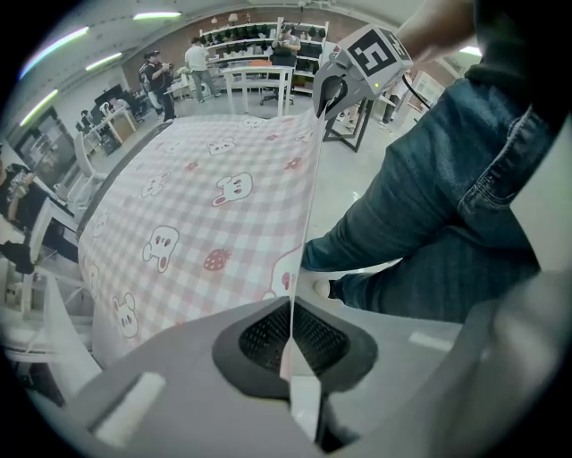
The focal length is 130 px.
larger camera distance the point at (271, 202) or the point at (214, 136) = the point at (214, 136)
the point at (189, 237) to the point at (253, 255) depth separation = 4 centimetres
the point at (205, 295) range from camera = 17 centimetres
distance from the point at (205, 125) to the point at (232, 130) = 13 centimetres
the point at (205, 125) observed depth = 37 centimetres
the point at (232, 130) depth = 36 centimetres
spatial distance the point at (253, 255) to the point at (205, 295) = 10 centimetres
